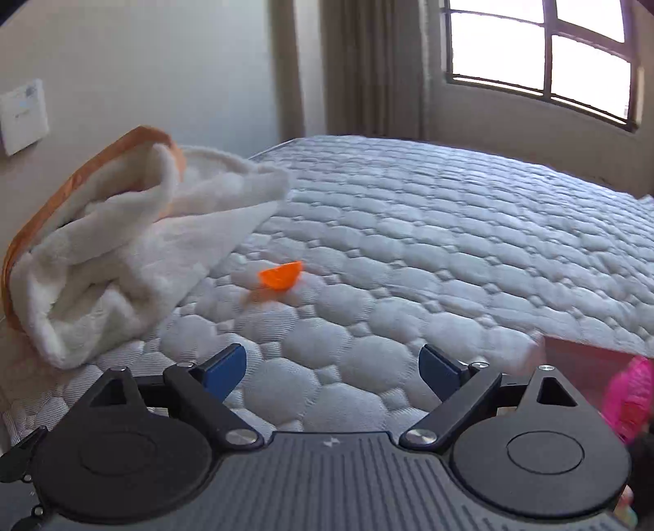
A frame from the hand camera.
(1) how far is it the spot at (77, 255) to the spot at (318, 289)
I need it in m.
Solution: It's about 0.321 meters.
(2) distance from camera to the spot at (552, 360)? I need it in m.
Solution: I'd say 0.215 meters.
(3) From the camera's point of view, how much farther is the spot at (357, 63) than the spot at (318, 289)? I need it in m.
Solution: 1.173 meters more distance.
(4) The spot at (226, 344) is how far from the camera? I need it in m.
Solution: Its depth is about 0.327 meters.
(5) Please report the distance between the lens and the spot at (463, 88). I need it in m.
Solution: 1.466 meters from the camera.
